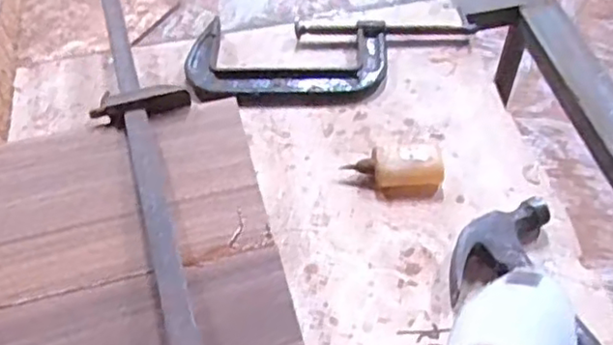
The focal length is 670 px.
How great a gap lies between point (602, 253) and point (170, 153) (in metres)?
1.18

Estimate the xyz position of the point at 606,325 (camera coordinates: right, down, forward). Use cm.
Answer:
(26.9, 13.7, 60.0)

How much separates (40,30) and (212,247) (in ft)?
5.43

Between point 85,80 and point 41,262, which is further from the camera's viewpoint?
point 85,80

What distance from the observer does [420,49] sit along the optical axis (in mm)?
822

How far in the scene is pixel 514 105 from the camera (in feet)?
5.74

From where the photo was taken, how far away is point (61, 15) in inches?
79.33

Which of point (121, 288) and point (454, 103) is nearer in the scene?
point (121, 288)

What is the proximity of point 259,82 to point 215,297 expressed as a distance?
1.054 feet

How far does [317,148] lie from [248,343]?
0.28 meters

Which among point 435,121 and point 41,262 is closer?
point 41,262

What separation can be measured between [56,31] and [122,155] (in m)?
1.47

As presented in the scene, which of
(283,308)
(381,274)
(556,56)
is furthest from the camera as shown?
(556,56)

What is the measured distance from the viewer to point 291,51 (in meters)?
0.83

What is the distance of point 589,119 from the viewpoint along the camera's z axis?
76.5 cm

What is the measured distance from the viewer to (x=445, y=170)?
70.4cm

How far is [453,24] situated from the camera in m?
0.85

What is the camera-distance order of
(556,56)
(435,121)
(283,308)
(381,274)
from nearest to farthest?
(283,308), (381,274), (435,121), (556,56)

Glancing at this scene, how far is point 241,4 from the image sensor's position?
201.4 centimetres

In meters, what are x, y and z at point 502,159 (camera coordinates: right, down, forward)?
(0.207, -0.013, 0.710)

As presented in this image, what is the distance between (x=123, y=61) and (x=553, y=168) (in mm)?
1182

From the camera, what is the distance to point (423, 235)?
65.9 cm

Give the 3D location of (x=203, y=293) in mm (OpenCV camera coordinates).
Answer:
(-84, 99, 539)
